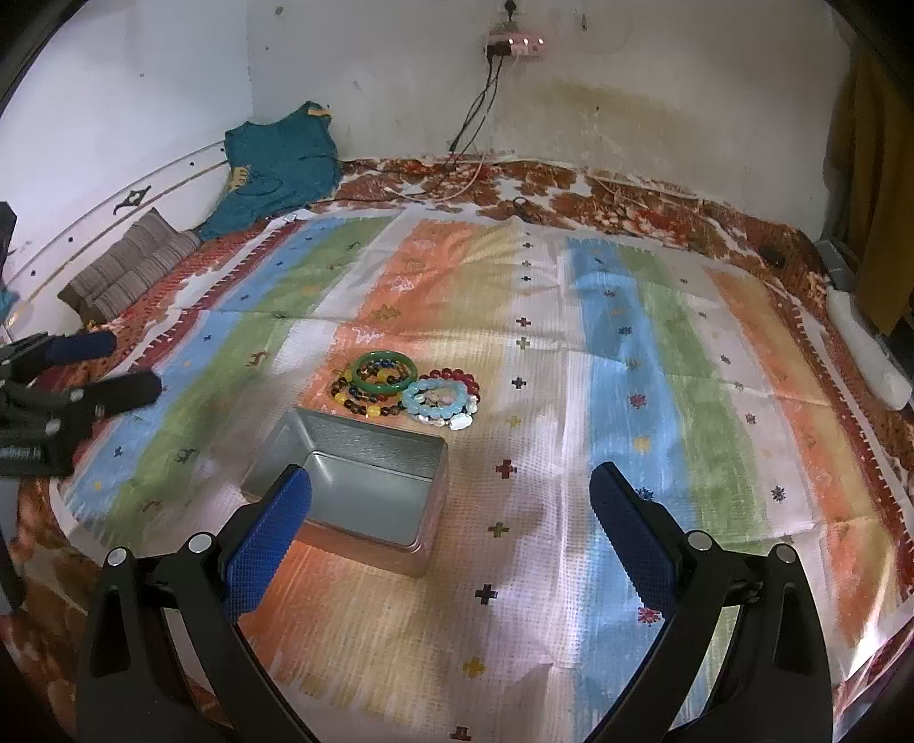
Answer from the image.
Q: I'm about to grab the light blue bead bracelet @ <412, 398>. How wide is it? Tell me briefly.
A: roughly 6.7 cm
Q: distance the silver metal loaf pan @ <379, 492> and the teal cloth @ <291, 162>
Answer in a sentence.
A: They're about 102.9 cm apart.
